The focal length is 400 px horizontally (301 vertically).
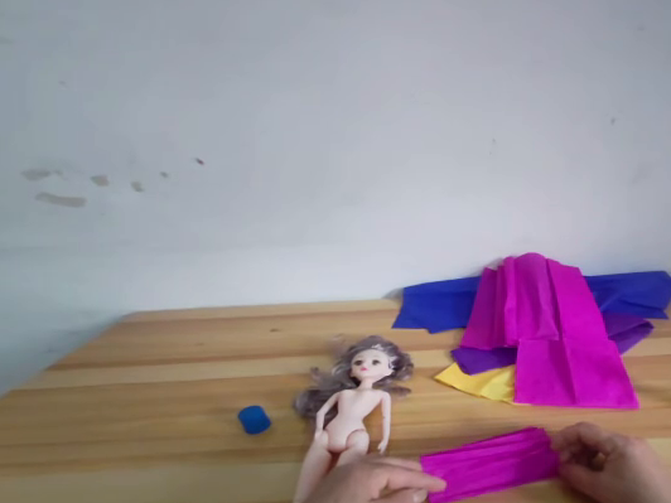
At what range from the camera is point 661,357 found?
0.42 meters

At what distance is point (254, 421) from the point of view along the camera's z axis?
1.563ft

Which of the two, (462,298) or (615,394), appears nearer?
(615,394)

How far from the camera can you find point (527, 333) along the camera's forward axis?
0.49 meters

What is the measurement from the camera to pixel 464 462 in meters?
0.32

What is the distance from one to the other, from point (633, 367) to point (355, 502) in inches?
15.67

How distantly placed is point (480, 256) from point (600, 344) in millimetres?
310

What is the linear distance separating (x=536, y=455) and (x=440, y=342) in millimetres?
269

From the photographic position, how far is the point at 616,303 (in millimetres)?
526

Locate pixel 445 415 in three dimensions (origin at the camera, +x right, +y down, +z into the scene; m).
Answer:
(0.123, 0.252, 0.422)

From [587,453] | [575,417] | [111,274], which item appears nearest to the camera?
[587,453]

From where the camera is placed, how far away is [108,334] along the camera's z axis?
829 mm

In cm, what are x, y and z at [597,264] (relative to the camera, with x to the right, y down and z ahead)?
(47.3, 2.8, 62.4)

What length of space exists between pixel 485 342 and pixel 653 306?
0.30 m

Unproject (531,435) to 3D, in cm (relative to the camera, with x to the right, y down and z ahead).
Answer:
(18.7, 24.1, 33.4)

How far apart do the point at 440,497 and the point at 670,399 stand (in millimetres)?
299

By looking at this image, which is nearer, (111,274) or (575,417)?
(575,417)

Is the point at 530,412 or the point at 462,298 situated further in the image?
the point at 462,298

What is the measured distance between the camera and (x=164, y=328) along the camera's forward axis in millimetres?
812

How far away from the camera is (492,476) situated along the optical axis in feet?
1.03

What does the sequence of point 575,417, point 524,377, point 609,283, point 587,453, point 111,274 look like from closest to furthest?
1. point 587,453
2. point 575,417
3. point 524,377
4. point 609,283
5. point 111,274

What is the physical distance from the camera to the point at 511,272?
633 millimetres

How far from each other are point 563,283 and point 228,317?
606mm
